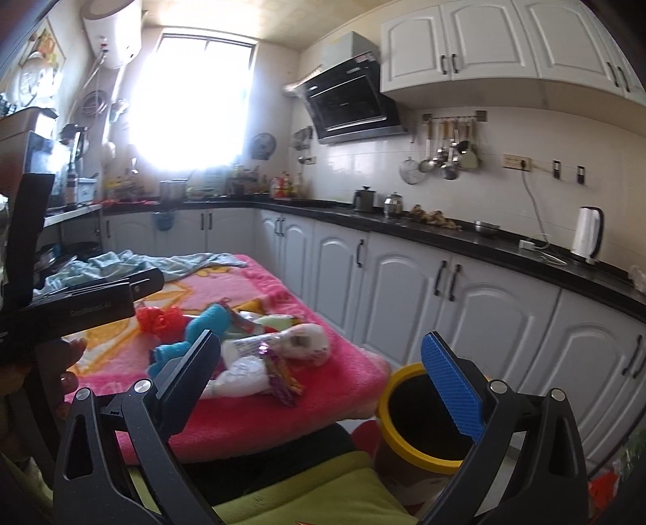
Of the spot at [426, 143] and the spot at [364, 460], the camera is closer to the spot at [364, 460].
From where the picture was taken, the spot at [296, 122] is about 2.40 m away.
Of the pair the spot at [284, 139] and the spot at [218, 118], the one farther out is the spot at [284, 139].
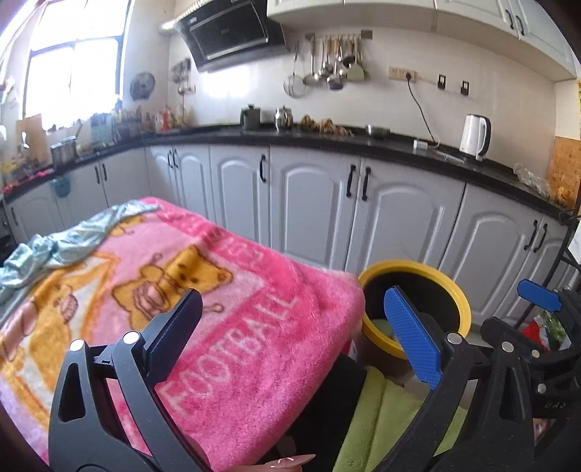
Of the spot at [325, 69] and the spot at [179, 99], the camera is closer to the spot at [325, 69].
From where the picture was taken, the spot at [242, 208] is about 1.15 m away.
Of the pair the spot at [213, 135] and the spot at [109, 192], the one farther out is the spot at [109, 192].
